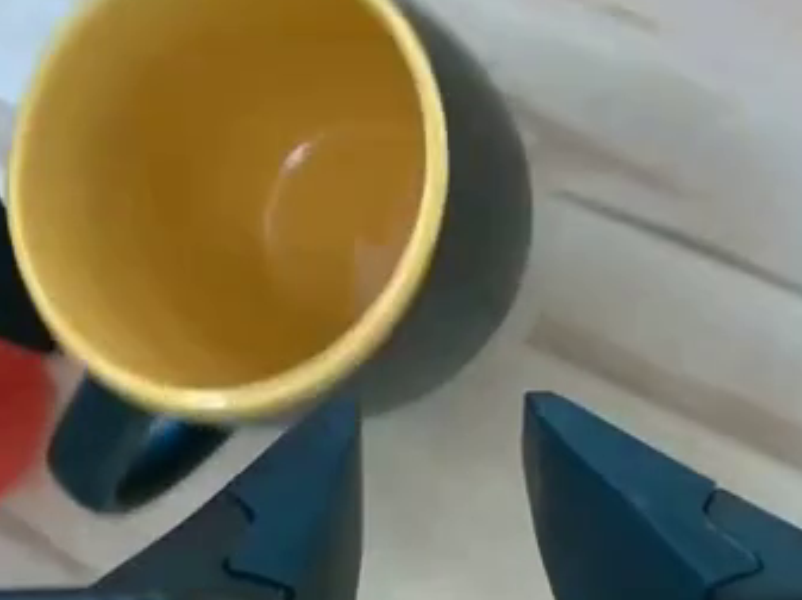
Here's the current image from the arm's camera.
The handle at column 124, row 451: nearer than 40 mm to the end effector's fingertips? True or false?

false

